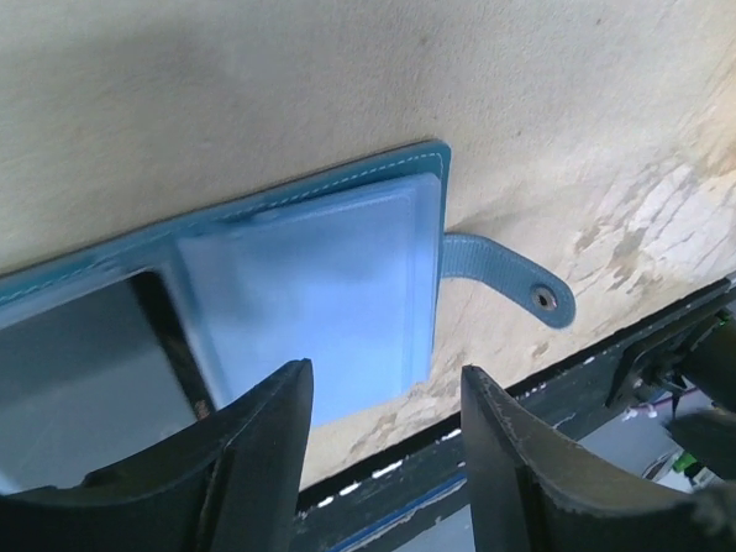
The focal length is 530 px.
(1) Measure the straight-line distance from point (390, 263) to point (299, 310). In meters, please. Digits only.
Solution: 0.031
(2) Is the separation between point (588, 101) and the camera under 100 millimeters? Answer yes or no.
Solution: No.
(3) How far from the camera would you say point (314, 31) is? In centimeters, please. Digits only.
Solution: 12.3
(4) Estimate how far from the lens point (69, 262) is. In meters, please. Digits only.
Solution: 0.125
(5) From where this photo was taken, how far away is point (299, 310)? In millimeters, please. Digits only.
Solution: 162
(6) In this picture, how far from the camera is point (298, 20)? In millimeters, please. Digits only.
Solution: 120
